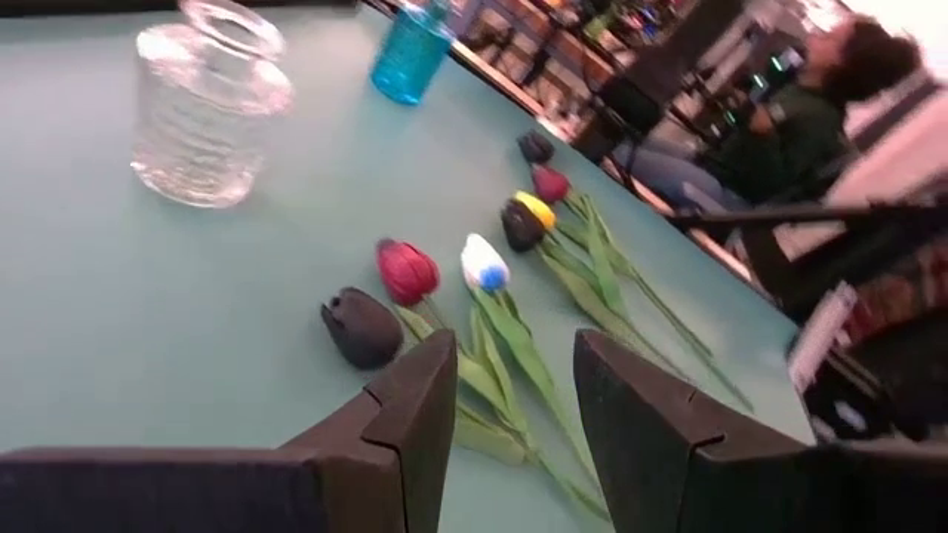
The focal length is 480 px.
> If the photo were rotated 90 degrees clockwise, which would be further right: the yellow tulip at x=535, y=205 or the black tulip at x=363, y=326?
the yellow tulip
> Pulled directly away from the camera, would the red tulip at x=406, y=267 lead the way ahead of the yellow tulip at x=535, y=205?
no
